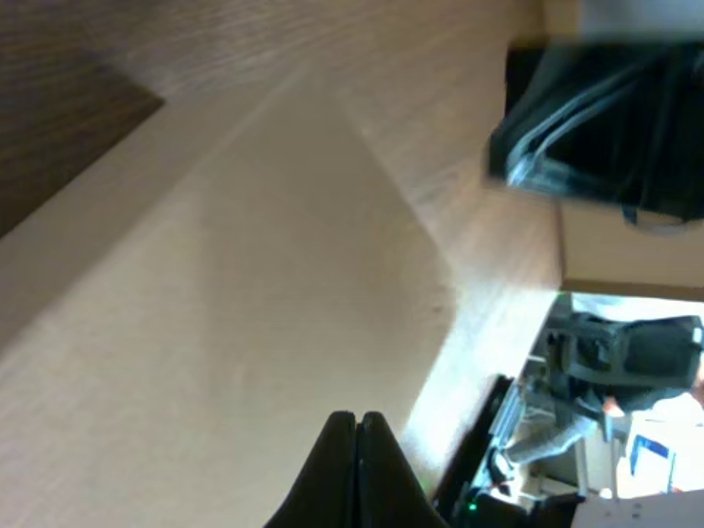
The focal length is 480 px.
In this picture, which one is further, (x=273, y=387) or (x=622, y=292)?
(x=622, y=292)

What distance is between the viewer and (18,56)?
7.70 inches

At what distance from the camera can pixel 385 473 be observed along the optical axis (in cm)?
6.7

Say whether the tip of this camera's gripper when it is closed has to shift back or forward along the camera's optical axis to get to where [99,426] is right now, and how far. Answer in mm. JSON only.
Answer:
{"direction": "forward", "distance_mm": 37}

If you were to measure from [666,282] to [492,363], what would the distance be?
1.214ft

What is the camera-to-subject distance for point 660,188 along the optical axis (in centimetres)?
18.6

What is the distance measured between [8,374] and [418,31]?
407mm

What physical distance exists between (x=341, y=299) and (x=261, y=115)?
0.084m

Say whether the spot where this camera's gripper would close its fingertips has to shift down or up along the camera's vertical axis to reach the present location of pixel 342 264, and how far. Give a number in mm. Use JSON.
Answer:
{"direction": "up", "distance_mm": 34}

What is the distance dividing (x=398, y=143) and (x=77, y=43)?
252mm

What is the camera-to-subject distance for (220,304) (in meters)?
0.160

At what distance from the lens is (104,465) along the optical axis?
135 mm

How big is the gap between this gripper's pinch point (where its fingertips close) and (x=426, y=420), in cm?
41.5

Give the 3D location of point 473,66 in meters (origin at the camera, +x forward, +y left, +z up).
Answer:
(0.503, -0.129, 0.210)

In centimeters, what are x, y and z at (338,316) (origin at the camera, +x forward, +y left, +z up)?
(20.8, 0.6, -2.3)

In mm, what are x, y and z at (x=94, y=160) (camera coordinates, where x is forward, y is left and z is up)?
(221, 118, 48)

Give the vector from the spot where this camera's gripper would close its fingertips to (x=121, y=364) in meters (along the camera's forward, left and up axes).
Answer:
(0.041, 0.067, 0.006)

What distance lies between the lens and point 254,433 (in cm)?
17.7

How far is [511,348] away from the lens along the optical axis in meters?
0.656

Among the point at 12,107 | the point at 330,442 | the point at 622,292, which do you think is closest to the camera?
the point at 330,442

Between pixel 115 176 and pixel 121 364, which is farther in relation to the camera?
pixel 115 176

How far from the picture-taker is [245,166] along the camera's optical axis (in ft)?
0.538

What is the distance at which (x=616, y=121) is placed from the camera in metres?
0.181

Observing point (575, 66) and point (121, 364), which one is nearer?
point (121, 364)

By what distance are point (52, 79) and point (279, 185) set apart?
0.117 meters

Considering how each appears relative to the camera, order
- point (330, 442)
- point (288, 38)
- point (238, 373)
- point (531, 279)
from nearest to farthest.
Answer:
1. point (330, 442)
2. point (238, 373)
3. point (288, 38)
4. point (531, 279)

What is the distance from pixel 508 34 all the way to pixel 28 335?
0.599 meters
